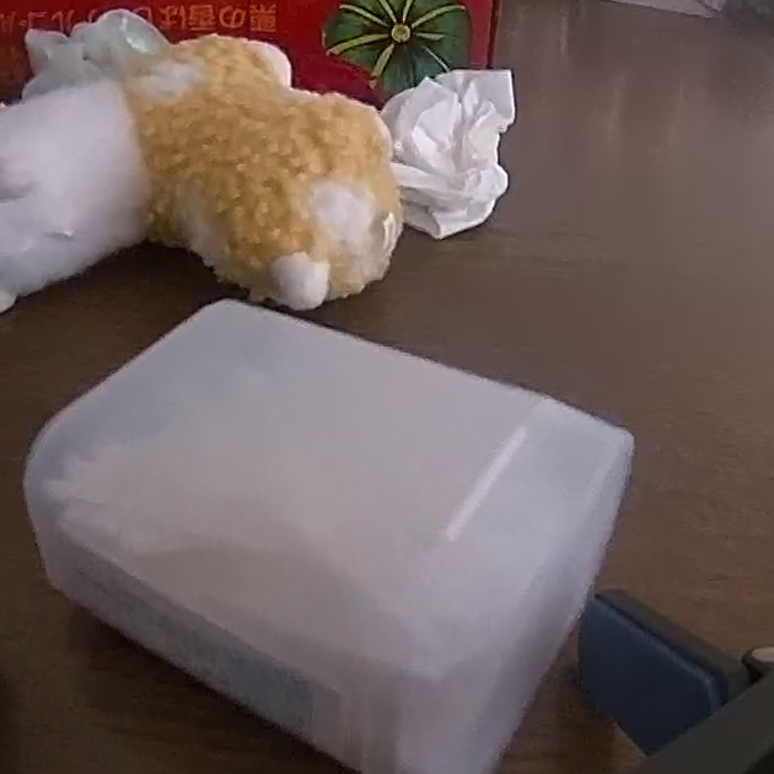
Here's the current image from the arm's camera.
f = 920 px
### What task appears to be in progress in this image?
Possibly approaching a container to grasp it

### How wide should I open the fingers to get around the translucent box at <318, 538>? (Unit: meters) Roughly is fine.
0.09 m wide.

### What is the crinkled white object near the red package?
A crumpled tissue or piece of paper

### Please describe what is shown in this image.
A translucent white plastic container lies on a dark brown table in front of a tan and white plush toy, a crumpled white tissue and a red package, with part of a gripper visible at the lower right.

